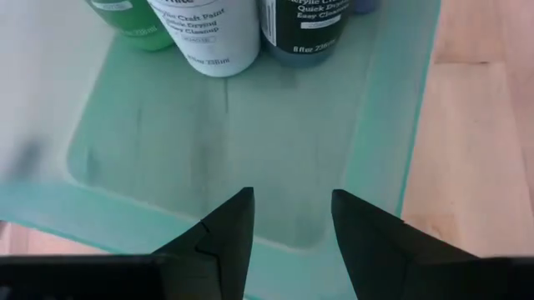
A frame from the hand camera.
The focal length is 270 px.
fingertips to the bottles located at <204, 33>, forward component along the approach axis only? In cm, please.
4.3cm
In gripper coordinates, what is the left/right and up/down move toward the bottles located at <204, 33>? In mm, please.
left by 41mm, up by 65mm
